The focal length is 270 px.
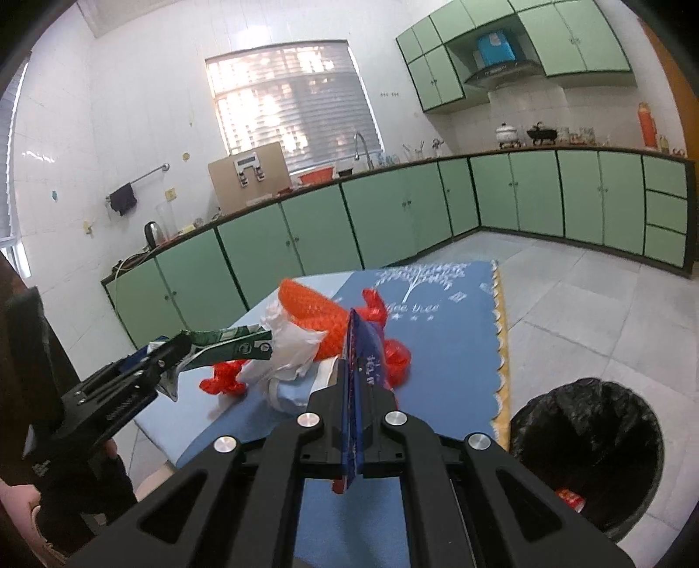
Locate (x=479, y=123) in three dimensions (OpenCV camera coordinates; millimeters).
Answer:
(1439, -1936, 2266)

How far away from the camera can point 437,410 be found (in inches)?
9.68

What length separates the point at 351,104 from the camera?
2108 millimetres

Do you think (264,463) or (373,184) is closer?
(264,463)

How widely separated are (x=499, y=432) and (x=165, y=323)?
1.874 meters

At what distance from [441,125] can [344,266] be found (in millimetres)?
2200

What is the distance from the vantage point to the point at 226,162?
1.575 m

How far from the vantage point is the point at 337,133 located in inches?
84.70

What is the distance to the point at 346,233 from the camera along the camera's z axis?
1.864 meters

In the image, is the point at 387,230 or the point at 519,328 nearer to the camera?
the point at 519,328

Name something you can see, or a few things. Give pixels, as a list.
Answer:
- black bag (585,441)
- orange mesh sleeve (313,309)

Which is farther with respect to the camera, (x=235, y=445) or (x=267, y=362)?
(x=267, y=362)

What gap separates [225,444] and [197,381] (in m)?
0.436

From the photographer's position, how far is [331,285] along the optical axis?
0.637 metres

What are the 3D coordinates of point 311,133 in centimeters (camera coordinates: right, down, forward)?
(-34.1, -147.0, 206.0)

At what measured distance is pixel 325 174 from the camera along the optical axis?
1748 millimetres

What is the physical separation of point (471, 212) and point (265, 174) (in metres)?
1.891

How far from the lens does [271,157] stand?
1695mm
